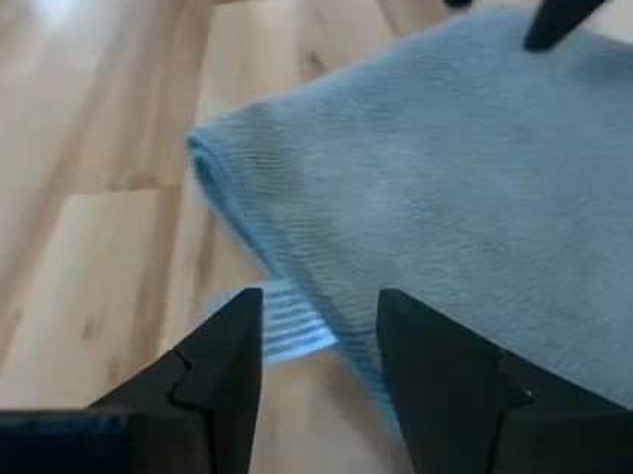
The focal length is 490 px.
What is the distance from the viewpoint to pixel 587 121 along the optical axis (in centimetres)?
17.2

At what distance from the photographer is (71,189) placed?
17.3 centimetres

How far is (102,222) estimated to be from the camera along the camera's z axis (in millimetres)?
162

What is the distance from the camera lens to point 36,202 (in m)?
0.169

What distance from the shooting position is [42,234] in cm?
15.9

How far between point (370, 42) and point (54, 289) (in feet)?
0.568

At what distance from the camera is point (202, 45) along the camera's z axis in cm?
23.6

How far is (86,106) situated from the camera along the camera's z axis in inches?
8.14

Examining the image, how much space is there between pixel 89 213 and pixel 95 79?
3.59 inches

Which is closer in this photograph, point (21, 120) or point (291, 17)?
point (21, 120)

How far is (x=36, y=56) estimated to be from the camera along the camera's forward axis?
0.240 meters

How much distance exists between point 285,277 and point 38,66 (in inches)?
7.48

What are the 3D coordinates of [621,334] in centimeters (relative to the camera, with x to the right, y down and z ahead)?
(7.4, 2.4, 12.3)

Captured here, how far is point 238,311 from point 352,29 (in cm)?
19.1

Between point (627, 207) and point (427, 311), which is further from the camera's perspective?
point (627, 207)

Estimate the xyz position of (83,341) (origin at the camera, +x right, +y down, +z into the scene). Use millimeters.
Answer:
(-66, 29, 132)

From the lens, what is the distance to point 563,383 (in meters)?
0.068

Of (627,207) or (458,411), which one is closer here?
(458,411)

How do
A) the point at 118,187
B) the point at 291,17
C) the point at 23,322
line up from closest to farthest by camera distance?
the point at 23,322 < the point at 118,187 < the point at 291,17

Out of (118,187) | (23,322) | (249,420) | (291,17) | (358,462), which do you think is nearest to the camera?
(249,420)

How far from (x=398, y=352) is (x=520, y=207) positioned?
3.09 inches

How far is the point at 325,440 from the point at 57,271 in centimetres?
9.8

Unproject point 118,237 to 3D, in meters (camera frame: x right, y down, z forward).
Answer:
(-0.066, 0.000, 0.157)
